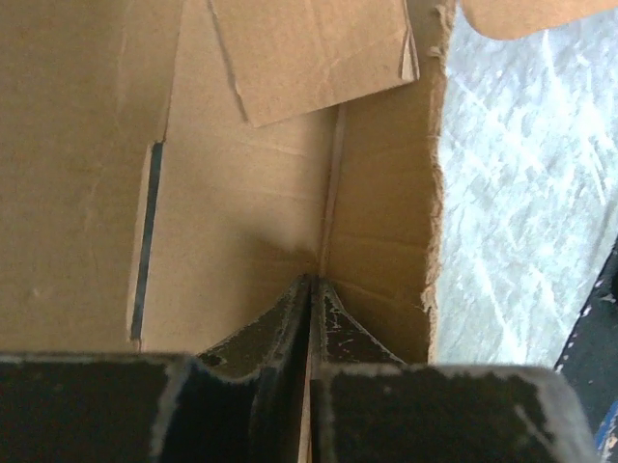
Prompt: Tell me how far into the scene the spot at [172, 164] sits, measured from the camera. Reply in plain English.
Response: The photo places the spot at [172, 164] at a depth of 0.131 metres.

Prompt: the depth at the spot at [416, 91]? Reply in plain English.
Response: From the lens, the spot at [416, 91] is about 0.116 metres away.

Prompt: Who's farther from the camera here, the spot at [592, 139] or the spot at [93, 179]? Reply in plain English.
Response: Looking at the spot at [592, 139] and the spot at [93, 179], the one further back is the spot at [592, 139].

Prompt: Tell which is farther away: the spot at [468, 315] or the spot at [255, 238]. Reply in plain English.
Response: Measured from the camera, the farther of the spot at [468, 315] and the spot at [255, 238] is the spot at [468, 315].

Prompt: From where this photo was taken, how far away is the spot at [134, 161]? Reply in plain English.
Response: The range from the camera to the spot at [134, 161] is 0.127 metres.

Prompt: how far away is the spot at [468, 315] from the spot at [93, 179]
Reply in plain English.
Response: From the spot at [93, 179] to the spot at [468, 315] it is 0.163 metres.

